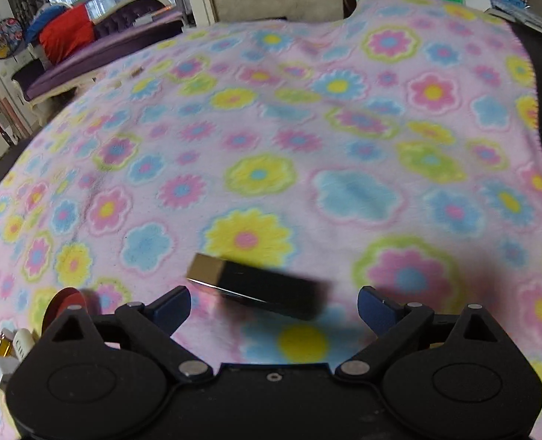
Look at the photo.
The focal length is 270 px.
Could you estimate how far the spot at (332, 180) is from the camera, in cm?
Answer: 21.2 centimetres.
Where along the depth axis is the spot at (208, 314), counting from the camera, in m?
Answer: 0.168 metres.
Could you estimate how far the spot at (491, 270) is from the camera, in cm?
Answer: 15.1 centimetres.
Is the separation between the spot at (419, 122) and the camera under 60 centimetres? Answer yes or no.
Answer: Yes.
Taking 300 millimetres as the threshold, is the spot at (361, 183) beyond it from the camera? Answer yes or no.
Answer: No.
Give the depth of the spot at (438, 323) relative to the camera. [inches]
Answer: 3.0 inches.
